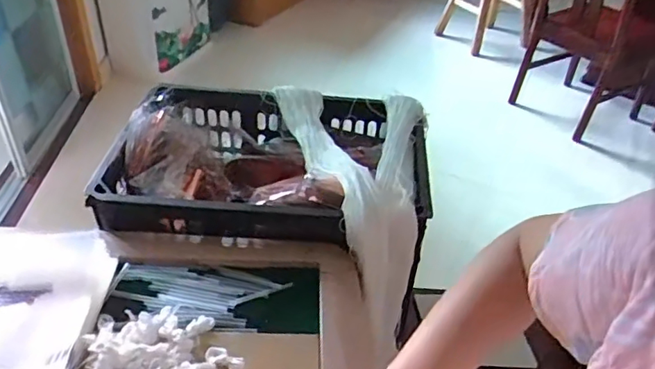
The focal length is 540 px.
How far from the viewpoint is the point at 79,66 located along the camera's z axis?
250.4 cm

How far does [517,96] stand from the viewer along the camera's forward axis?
2.771 meters

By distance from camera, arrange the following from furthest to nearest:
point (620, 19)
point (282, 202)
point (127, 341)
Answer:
point (620, 19) > point (282, 202) > point (127, 341)

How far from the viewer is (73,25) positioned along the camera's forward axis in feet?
8.013

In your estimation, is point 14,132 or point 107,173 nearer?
point 107,173

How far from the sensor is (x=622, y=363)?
1.110ft

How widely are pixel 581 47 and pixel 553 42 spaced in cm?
13.2

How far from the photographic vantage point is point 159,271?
25.27 inches

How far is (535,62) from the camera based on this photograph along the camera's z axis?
2.646 m

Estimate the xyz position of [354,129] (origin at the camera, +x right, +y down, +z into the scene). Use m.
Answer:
(0.046, -0.094, 0.922)

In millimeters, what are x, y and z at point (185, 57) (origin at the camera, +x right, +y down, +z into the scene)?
(-727, -653, 2765)

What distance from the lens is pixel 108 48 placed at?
8.672 feet

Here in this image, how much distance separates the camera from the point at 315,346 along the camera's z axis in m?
0.590

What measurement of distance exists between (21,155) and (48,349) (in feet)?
5.632

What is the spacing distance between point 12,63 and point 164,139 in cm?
158.9

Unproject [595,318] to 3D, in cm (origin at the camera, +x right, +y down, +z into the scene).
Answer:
(18.9, 9.4, 38.1)

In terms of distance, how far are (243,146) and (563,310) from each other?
0.634 m

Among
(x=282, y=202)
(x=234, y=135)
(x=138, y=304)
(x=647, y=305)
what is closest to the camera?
(x=647, y=305)

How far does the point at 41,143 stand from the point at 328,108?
5.504ft

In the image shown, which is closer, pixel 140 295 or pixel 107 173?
pixel 140 295

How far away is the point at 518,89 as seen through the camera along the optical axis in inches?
108.66

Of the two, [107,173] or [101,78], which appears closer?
[107,173]

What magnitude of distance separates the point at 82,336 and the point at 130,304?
0.079 meters
